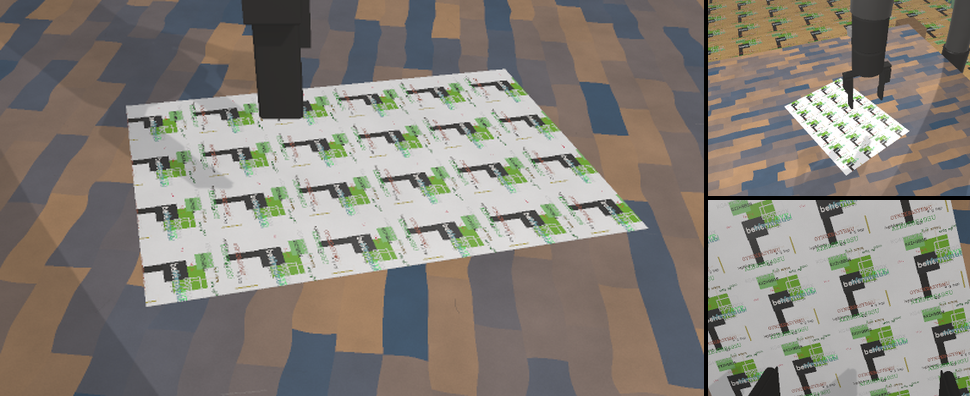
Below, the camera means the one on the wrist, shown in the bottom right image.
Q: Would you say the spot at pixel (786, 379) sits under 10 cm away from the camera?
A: No
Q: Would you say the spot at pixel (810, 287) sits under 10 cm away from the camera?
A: No
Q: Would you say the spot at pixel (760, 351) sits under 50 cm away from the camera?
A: Yes
